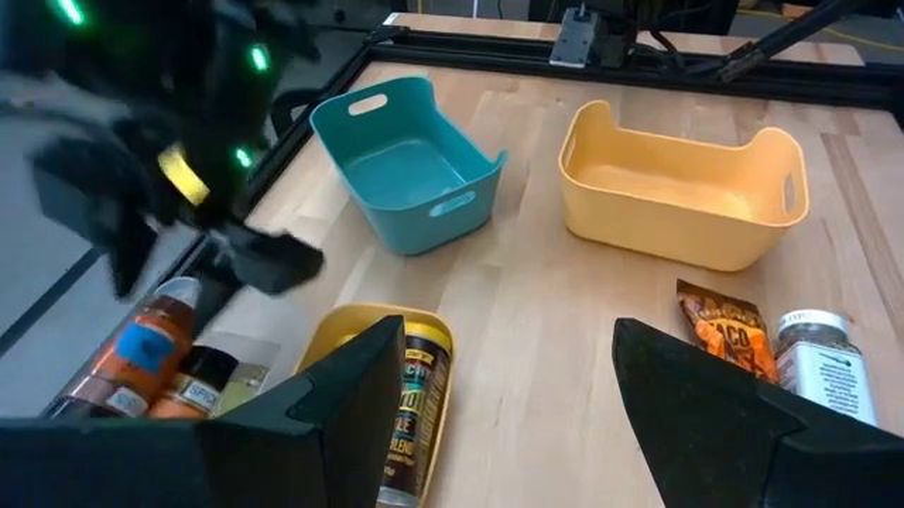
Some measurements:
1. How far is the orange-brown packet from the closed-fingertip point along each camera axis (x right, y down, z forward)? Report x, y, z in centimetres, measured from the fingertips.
21.1, 2.9, 26.6
